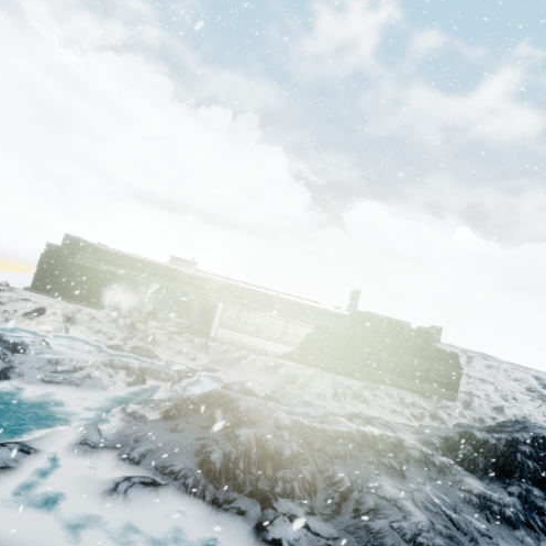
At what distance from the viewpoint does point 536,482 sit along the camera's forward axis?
1239cm

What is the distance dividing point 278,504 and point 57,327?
54.1ft

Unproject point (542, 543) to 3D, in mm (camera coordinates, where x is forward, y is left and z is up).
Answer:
(10219, -7706, -7788)

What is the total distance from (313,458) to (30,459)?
22.2ft

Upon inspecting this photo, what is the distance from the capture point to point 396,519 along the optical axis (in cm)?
787

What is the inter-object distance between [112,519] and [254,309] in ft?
65.2

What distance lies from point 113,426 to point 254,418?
13.3ft

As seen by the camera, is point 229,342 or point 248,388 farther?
point 229,342

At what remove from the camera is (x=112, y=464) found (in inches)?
322

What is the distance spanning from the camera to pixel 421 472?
10778mm

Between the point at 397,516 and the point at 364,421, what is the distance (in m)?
9.33

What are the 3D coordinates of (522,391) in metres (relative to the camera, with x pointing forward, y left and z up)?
(37.15, -25.90, -12.47)

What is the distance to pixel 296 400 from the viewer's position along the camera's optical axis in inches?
719

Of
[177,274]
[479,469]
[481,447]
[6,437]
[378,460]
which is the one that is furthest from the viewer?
[177,274]

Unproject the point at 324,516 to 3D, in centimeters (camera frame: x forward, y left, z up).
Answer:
(792, -115, -553)

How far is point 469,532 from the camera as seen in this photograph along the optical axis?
8.68 m

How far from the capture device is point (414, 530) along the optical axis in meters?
7.36

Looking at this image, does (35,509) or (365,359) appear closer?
(35,509)

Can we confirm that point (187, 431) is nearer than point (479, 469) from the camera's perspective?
Yes

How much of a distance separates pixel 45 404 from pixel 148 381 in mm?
4805

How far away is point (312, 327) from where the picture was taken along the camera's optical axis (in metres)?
25.9

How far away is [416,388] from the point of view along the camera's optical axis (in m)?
25.7

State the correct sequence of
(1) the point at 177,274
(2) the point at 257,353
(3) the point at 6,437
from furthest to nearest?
1. (1) the point at 177,274
2. (2) the point at 257,353
3. (3) the point at 6,437
